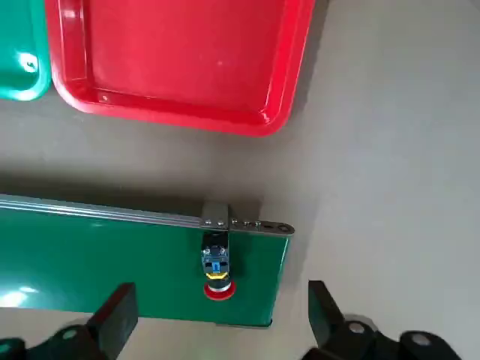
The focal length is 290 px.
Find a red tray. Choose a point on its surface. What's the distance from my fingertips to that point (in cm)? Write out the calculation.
Where the fingertips would meet: at (225, 283), depth ≈ 15.6 cm
Red tray: at (200, 64), depth ≈ 33.5 cm
Forward = object depth − fingertip depth = 33.5 − 15.6 = 17.9 cm
Right of the fingertips ≈ -3.8 cm
Down from the fingertips ≈ -19.0 cm
Straight-line distance = √(forward² + right² + down²) = √(17.9² + (-3.8)² + (-19.0)²) = 26.4 cm
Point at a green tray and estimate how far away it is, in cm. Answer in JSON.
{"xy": [25, 76], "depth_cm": 33.2}
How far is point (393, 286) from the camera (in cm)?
47.7
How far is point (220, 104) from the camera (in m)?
0.35
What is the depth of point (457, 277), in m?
0.47
